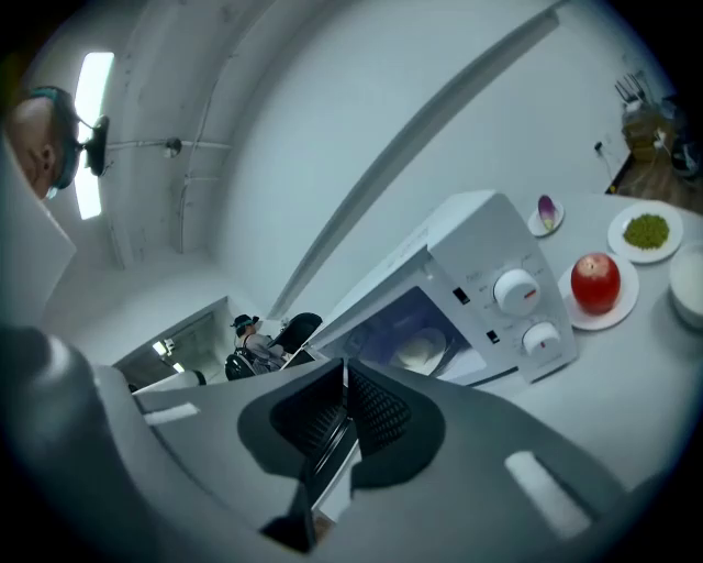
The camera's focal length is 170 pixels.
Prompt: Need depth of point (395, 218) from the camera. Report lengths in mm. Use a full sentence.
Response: The range from the camera to point (395, 218) is 1177 mm.

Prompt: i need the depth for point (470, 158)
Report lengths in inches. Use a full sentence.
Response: In camera coordinates, point (470, 158) has a depth of 31.8 in.

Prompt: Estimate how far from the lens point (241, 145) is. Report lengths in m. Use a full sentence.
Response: The distance from the camera to point (241, 145) is 1.280 m.

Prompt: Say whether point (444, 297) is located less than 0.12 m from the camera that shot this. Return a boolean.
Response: false

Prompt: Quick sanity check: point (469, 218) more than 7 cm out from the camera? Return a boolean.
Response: true

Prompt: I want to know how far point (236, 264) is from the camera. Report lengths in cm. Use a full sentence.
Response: Point (236, 264) appears at a camera distance of 202.8 cm.

